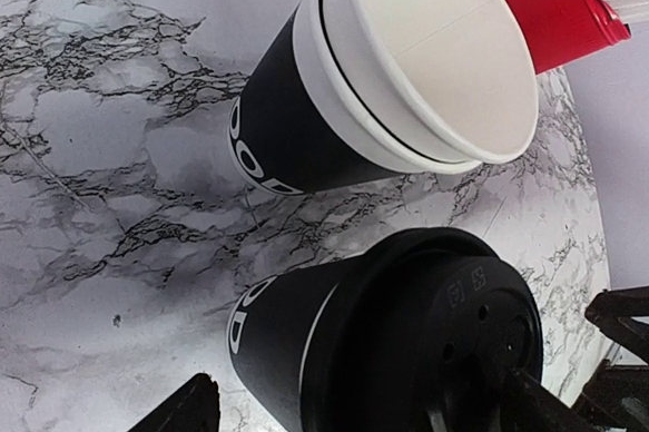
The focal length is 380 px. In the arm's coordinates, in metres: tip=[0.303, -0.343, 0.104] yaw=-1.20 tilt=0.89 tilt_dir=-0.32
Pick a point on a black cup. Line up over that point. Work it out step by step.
Black cup: at (377, 353)
Spot straight below the gripper: (357, 395)
Error right in the image ≈ -0.008 m, ignoring height (the point only appears right of the landing spot because of the viewpoint)
Error up in the image ≈ 0.016 m
Image right, in the arm's axes = (cos(yaw), sin(yaw)) = (cos(-1.20), sin(-1.20)) = (0.362, -0.932)
Image up, in the arm's axes = (-sin(yaw), cos(yaw)) = (0.932, 0.362)
Move = error right × image right + error up × image up = -0.008 × (0.362, -0.932) + 0.016 × (0.932, 0.362) = (0.012, 0.013) m
Target = tip + move = (0.303, -0.343) + (0.012, 0.013) = (0.315, -0.330) m
Distance to move = √(0.012² + 0.013²) = 0.018 m
Lined up before the move (within 0.02 m)? 0.018 < 0.02, so yes
